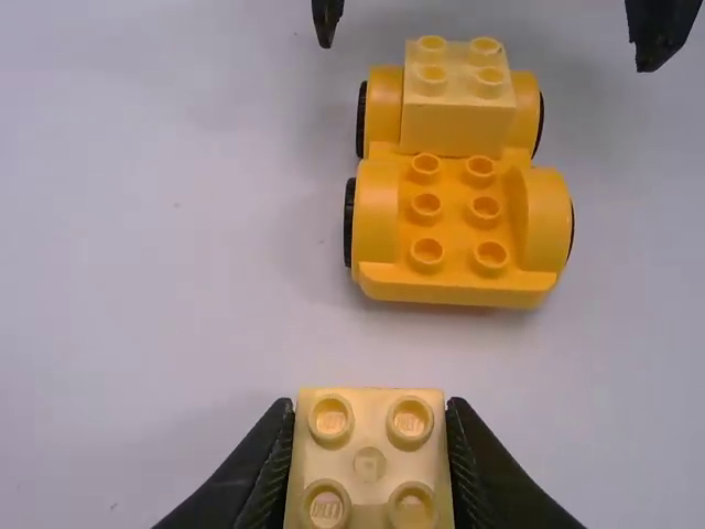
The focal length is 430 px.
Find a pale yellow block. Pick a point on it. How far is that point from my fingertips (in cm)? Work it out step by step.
Where the fingertips would meet: pixel (364, 424), depth ≈ 9.5 cm
Pale yellow block: pixel (457, 99), depth ≈ 12.2 cm
Forward = object depth - fingertip depth = 12.2 - 9.5 = 2.7 cm
Right of the fingertips ≈ 2.7 cm
Down from the fingertips ≈ -8.3 cm
Straight-line distance = √(forward² + right² + down²) = √(2.7² + 2.7² + (-8.3)²) = 9.1 cm
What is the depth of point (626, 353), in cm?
12.1
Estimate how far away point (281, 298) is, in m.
0.131
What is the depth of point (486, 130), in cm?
12.6
